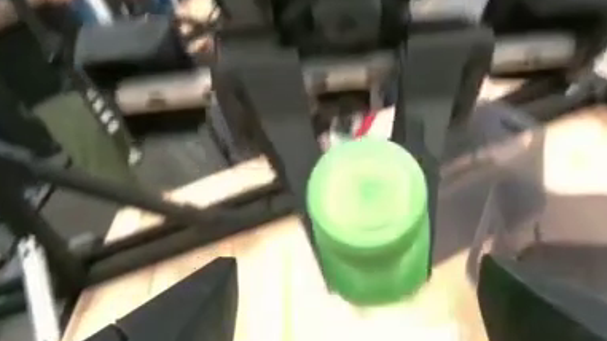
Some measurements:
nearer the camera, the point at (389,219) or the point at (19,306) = point at (389,219)
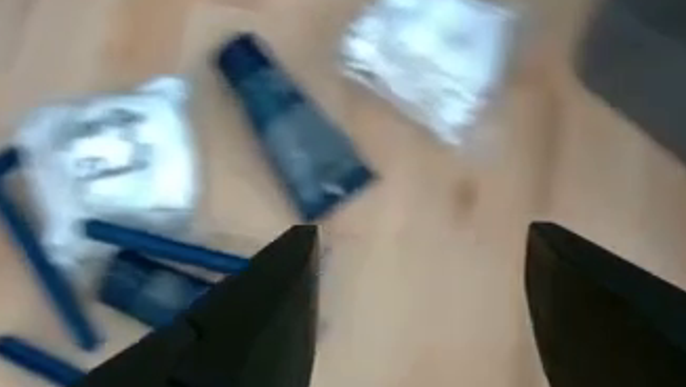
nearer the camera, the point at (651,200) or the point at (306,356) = point at (306,356)
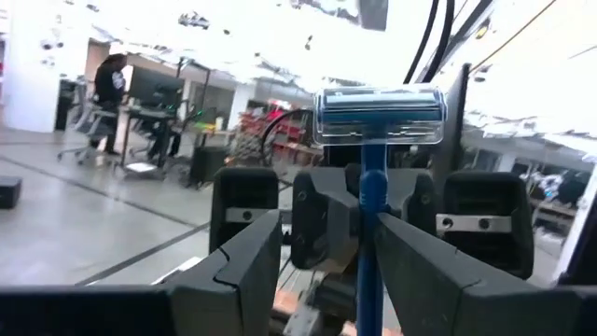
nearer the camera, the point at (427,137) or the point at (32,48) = point at (427,137)
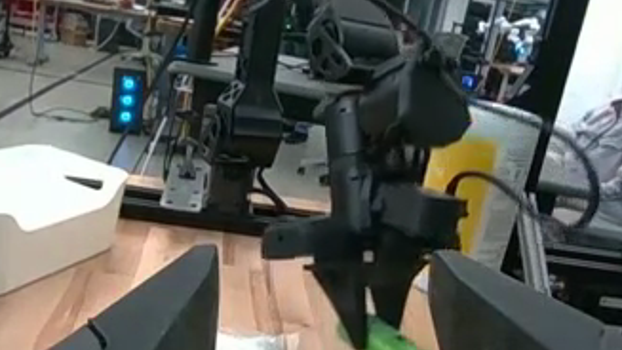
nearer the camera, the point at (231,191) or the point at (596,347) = point at (596,347)
